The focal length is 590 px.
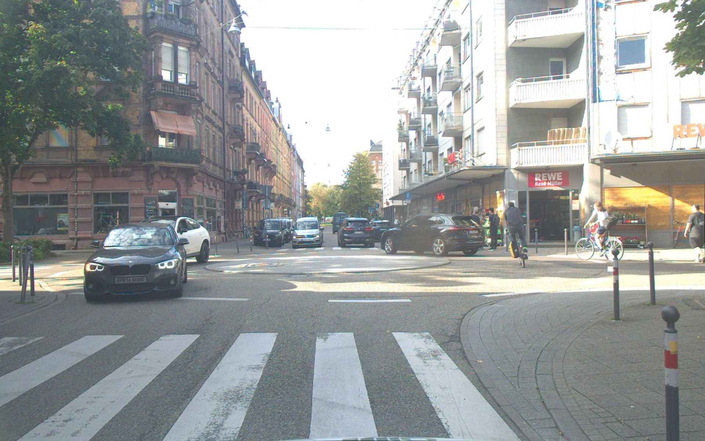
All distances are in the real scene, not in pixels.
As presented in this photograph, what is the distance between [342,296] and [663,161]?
1736 centimetres

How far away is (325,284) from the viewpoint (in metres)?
13.3

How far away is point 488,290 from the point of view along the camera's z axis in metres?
12.2

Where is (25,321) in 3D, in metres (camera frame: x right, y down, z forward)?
(-5.06, 1.50, 9.01)

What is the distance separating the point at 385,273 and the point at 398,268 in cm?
92

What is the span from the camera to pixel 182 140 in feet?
112

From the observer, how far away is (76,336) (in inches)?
303

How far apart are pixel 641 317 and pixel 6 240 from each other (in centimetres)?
2762

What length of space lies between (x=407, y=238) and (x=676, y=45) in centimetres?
1831

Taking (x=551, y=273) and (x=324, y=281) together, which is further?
(x=551, y=273)

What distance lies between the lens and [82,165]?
32.2 meters

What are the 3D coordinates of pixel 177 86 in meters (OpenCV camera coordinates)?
(-10.02, -6.92, 32.95)

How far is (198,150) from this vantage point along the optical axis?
36.6 meters

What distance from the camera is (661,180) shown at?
24661 mm

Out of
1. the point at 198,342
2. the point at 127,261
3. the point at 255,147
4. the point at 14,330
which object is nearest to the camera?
the point at 198,342

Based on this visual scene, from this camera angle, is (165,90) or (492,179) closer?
(492,179)

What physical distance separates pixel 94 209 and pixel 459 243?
68.4ft

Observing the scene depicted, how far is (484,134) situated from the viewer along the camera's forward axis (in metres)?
30.8

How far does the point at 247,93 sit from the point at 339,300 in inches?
2007

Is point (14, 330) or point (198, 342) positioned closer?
point (198, 342)

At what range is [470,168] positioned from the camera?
92.0 feet

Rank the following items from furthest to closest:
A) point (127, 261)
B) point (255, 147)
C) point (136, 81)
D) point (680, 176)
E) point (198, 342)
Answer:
point (255, 147), point (136, 81), point (680, 176), point (127, 261), point (198, 342)

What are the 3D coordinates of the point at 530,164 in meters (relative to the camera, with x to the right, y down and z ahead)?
(7.82, -2.24, 26.88)
